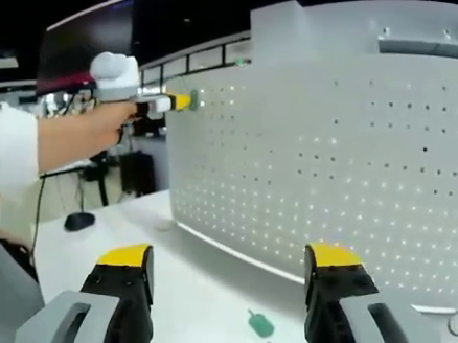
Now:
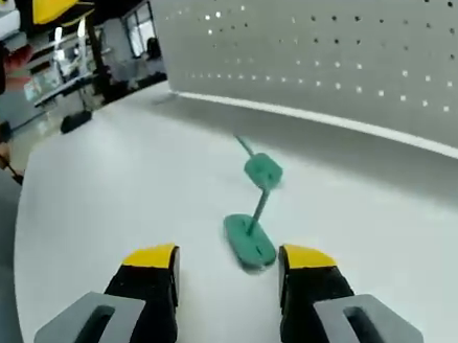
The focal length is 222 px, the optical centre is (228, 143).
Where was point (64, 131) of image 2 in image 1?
[69, 228]
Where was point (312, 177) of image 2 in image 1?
[290, 329]
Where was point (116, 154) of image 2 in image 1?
hidden
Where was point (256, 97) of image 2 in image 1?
[252, 256]
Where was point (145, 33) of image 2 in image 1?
hidden
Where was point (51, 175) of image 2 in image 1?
[74, 288]
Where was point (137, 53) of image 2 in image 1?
hidden
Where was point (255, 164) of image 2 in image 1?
[257, 322]
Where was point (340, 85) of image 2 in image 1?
hidden
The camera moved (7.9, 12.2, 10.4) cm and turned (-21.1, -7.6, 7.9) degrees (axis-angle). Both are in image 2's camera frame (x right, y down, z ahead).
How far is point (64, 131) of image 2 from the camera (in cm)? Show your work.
Same point in image 1: (69, 228)
Lens distortion: too large to triangulate
Estimated depth ≈ 44.0 cm
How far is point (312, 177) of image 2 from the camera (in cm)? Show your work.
Same point in image 1: (290, 329)
Lens distortion: too large to triangulate
Estimated depth ≈ 17.6 cm
